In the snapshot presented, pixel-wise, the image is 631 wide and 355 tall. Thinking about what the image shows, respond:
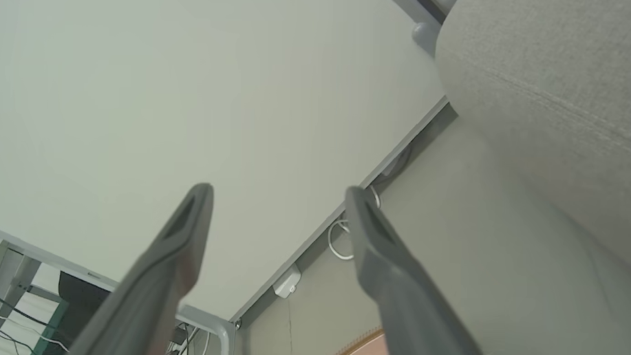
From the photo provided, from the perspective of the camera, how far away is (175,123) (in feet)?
2.30

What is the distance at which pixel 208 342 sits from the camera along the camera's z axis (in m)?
1.24

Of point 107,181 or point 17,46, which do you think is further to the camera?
point 107,181

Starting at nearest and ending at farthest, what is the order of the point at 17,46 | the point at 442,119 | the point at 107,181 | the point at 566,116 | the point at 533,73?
the point at 566,116
the point at 533,73
the point at 17,46
the point at 107,181
the point at 442,119

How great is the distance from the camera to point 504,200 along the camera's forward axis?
0.63 m

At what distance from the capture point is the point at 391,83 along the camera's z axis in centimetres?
74.6

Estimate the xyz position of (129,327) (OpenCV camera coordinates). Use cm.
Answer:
(-3.5, 2.8, 6.0)

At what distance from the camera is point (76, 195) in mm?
740

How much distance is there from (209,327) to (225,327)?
48 mm

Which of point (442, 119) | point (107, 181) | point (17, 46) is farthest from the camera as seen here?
point (442, 119)

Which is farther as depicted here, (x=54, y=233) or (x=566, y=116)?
(x=54, y=233)

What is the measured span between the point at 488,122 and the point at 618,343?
1.055 ft

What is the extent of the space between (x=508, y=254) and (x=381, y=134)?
36.0 centimetres

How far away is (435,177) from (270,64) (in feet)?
1.45

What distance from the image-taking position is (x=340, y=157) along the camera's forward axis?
81.5 centimetres

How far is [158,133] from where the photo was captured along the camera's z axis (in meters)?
0.71

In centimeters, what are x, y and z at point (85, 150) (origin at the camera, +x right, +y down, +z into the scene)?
(-50.6, -6.0, 69.3)

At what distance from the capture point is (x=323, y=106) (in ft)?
2.44

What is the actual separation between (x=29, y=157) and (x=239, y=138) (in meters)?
0.47

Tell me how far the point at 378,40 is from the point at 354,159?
0.27 meters

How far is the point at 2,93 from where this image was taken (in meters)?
0.61

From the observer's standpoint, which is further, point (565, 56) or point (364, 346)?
point (364, 346)

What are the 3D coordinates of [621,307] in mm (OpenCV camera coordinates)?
(374, 160, 428)
